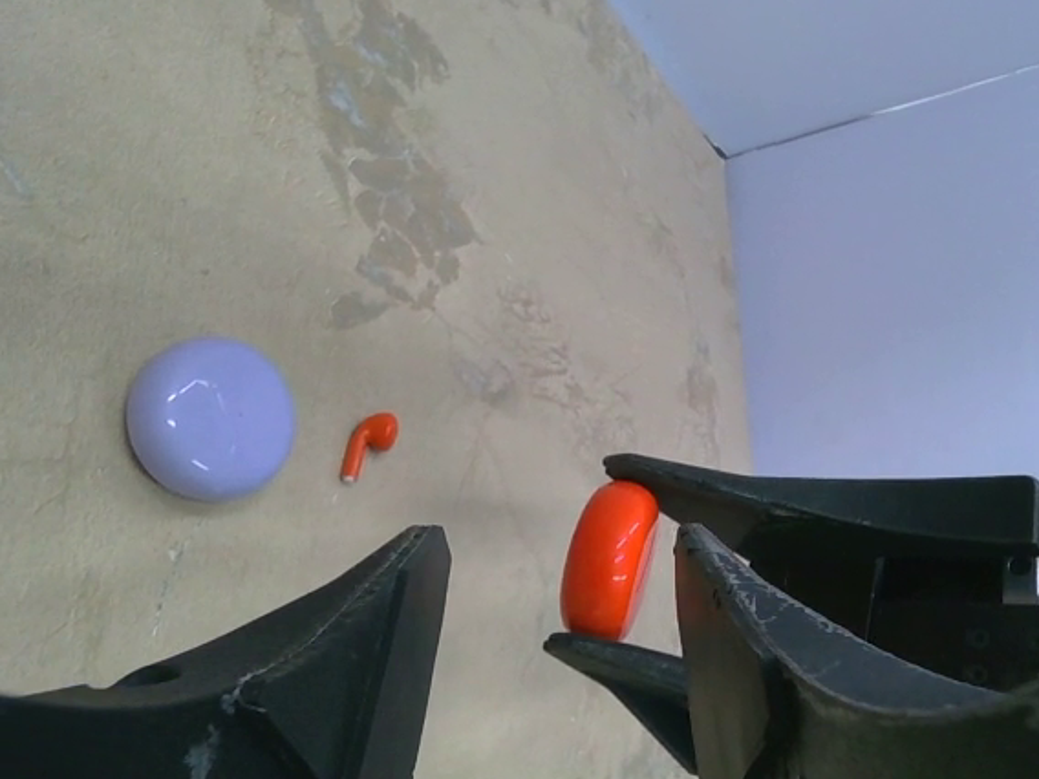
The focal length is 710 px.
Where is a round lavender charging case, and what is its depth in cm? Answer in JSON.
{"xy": [209, 403], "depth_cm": 20.4}
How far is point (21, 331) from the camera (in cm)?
18.2
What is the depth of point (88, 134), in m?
0.202
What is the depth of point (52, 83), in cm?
19.6
